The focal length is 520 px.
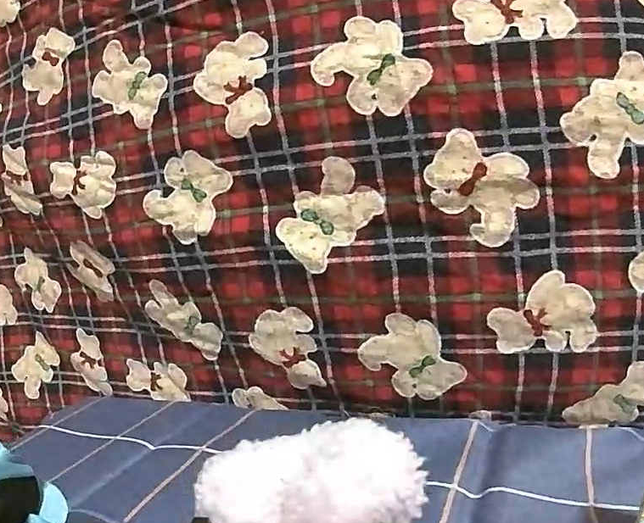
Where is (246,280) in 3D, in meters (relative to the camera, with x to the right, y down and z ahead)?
(-0.056, 0.013, 0.387)

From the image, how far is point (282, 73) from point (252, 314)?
184 millimetres

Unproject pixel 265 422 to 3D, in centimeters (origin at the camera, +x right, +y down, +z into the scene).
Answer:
(-4.4, 12.6, 39.2)

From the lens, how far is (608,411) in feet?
1.082

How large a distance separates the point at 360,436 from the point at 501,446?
0.252 metres

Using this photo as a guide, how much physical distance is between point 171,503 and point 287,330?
157 millimetres

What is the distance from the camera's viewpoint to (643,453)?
29.4 centimetres

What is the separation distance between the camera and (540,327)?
0.330 m

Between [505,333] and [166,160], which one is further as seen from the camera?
[166,160]

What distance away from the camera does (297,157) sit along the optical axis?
1.160 feet

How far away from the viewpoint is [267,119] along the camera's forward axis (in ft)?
1.153

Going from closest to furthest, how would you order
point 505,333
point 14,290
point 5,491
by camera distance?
point 5,491 → point 505,333 → point 14,290

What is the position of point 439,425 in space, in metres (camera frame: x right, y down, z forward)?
(0.087, 0.116, 0.360)

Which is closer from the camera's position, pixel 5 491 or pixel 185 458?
pixel 5 491

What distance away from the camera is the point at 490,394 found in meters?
0.354

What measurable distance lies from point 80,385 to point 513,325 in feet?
1.464

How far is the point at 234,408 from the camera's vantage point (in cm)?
42.8

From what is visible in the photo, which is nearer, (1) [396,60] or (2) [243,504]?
(2) [243,504]

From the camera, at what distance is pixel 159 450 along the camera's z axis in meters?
0.358

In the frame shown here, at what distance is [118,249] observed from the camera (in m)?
0.417

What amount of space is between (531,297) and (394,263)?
3.71 inches

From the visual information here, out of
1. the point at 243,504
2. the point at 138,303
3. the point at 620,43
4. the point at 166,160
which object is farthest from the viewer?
the point at 138,303

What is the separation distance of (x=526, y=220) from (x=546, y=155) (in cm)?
4.5
